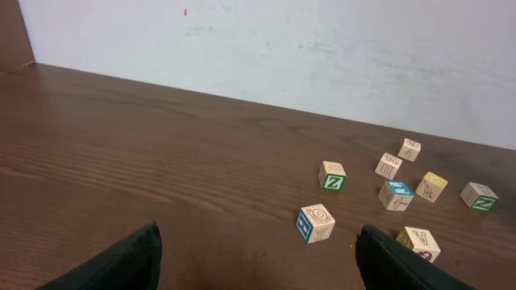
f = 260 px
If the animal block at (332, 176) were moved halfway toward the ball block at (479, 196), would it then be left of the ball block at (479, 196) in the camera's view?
Yes
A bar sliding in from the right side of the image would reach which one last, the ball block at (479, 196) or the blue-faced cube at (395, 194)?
The blue-faced cube
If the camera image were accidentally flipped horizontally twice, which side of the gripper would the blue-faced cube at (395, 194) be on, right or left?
Right
